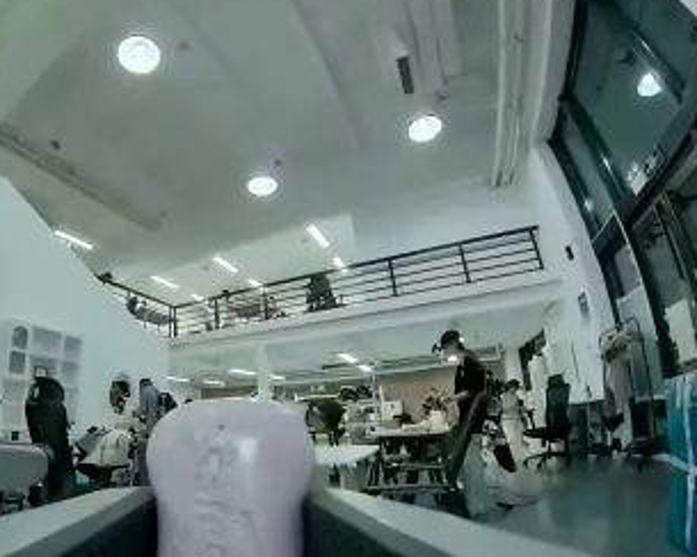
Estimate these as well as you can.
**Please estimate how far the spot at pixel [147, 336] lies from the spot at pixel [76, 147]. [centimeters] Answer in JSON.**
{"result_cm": 409.6}

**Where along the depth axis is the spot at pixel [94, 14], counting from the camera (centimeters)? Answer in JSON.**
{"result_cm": 98.1}

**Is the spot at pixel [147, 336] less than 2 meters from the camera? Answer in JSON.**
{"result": false}

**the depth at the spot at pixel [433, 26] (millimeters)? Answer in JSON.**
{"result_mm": 4232}

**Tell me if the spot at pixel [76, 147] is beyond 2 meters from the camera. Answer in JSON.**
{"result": true}

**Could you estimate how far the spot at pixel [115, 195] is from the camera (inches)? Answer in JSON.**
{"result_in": 256.6}

